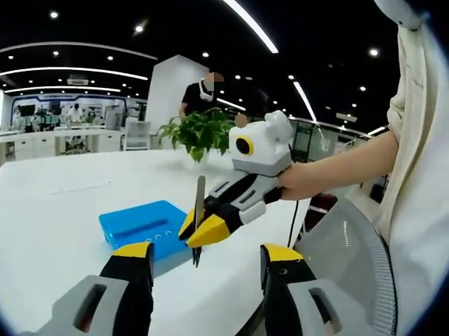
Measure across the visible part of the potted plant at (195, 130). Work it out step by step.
Real size ~ 24.2 cm
Endpoints: (191, 113), (202, 159)
Size in pixels = sqrt((202 - 191)**2 + (159 - 113)**2) = 47 px
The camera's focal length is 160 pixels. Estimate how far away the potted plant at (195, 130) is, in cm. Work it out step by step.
Depth = focal length * real size / size in pixels = 160 * 24.2 / 47 = 82.4 cm
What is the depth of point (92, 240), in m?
0.24
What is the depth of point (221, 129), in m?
0.79
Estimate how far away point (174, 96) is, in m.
3.15
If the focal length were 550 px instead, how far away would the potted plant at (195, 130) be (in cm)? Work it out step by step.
Depth = focal length * real size / size in pixels = 550 * 24.2 / 47 = 283.2 cm
